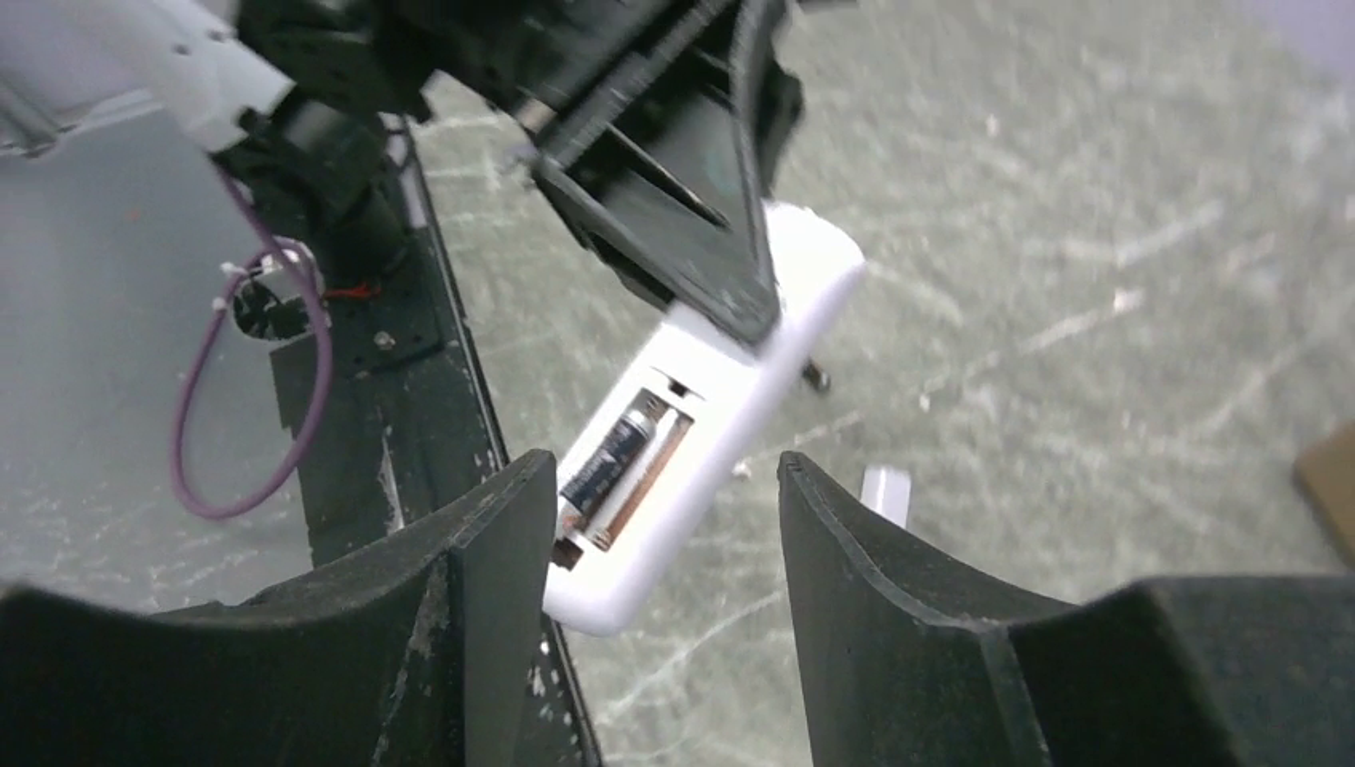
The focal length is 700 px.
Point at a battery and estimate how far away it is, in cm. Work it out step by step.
Location: (590, 486)
Endpoints: (566, 517), (660, 399)
Apparent size = √((660 - 566)² + (517 - 399)²) = 151 px
Actual size ≈ 4.2 cm
Depth = focal length · actual size / apparent size = 700 · 4.2 / 151 = 19.5 cm
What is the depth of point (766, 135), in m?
0.249
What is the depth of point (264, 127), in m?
0.368
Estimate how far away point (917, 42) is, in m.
0.599
